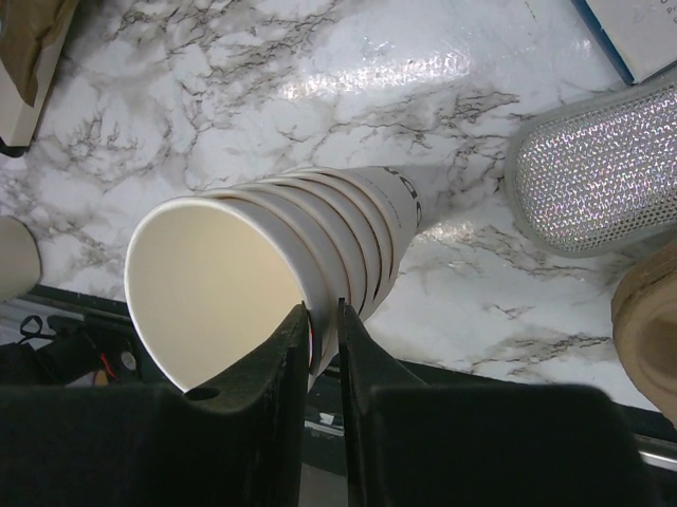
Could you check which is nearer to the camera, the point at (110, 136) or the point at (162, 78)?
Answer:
the point at (162, 78)
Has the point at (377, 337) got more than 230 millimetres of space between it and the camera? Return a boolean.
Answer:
true
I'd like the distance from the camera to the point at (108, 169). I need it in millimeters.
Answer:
464 millimetres
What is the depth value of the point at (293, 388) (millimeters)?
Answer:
97 millimetres
